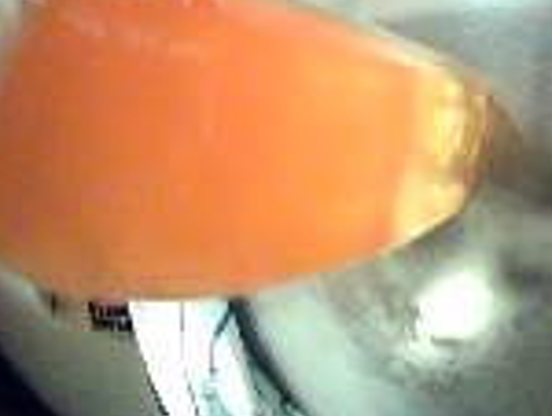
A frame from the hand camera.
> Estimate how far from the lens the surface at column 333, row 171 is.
~2.3 centimeters.
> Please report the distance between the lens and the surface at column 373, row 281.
~8.7 centimeters.
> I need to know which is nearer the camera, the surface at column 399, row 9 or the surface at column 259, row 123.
The surface at column 259, row 123.
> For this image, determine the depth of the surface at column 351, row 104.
~2.1 centimeters.
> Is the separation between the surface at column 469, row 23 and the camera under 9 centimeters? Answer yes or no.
Yes.
